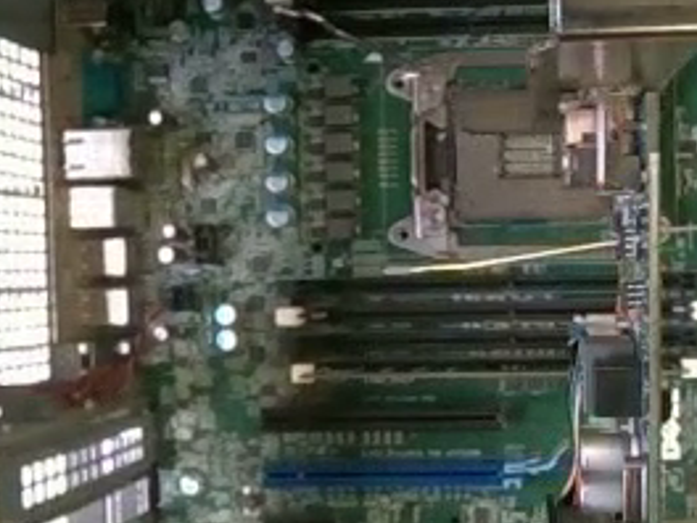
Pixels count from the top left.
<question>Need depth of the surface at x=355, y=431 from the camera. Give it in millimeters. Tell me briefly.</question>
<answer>The camera is separated from the surface at x=355, y=431 by 386 millimeters.</answer>
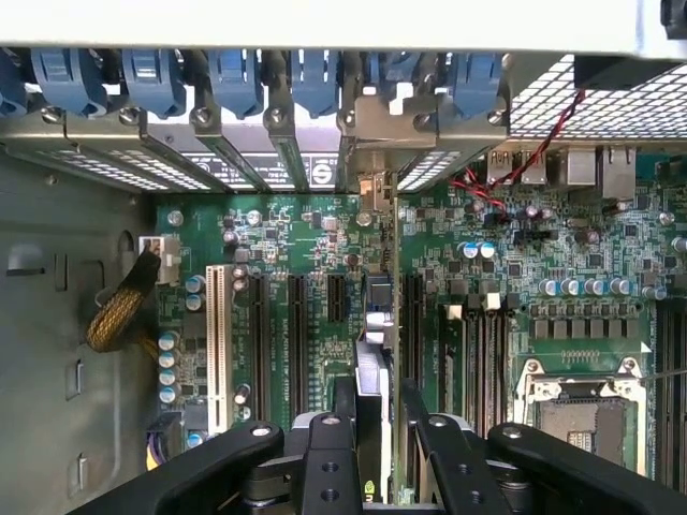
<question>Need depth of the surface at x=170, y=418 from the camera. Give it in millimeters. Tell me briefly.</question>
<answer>The camera is separated from the surface at x=170, y=418 by 216 millimeters.</answer>
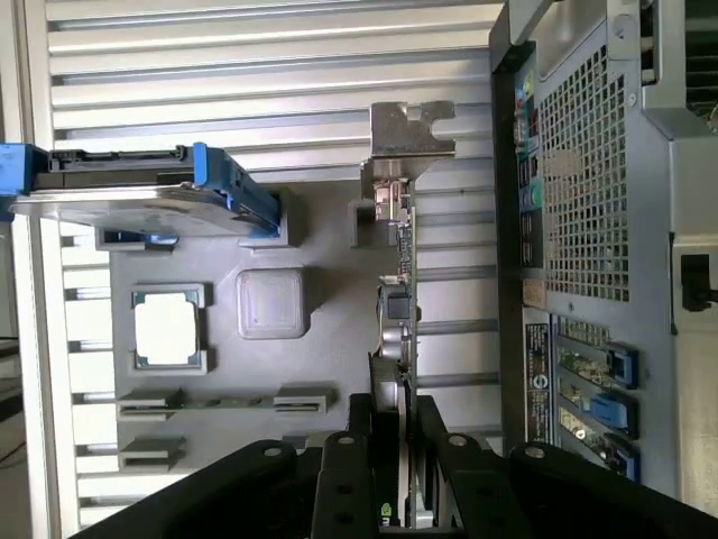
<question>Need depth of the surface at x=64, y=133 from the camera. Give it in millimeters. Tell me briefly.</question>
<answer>The camera is separated from the surface at x=64, y=133 by 333 millimeters.</answer>
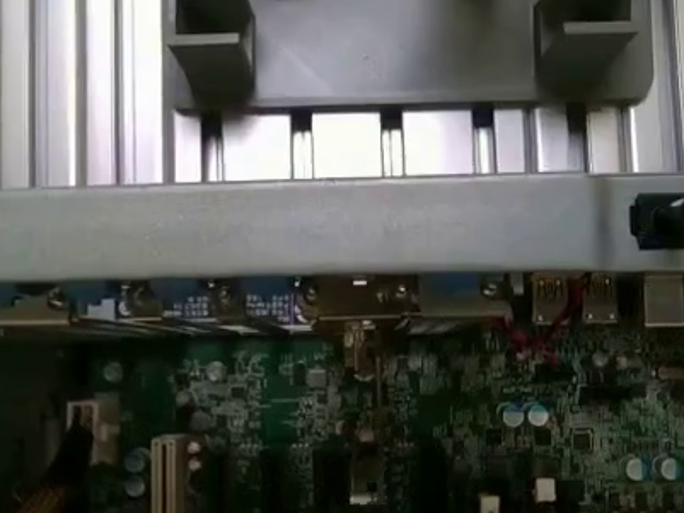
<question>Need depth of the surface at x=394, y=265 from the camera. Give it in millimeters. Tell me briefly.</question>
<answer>The camera is separated from the surface at x=394, y=265 by 115 millimeters.</answer>
